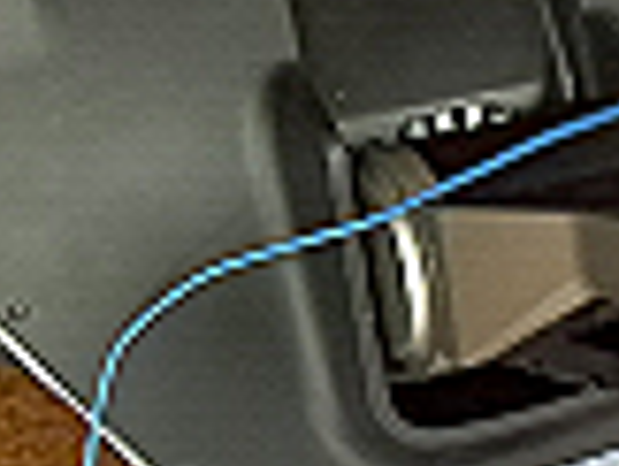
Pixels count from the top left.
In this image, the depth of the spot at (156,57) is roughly 38.0 centimetres.
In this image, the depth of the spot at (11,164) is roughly 36.7 centimetres.
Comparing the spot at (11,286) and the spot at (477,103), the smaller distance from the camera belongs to the spot at (11,286).
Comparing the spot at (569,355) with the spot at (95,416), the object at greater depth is the spot at (95,416).
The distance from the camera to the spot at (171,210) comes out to 37.9 centimetres.
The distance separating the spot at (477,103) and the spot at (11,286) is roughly 29.8 centimetres.
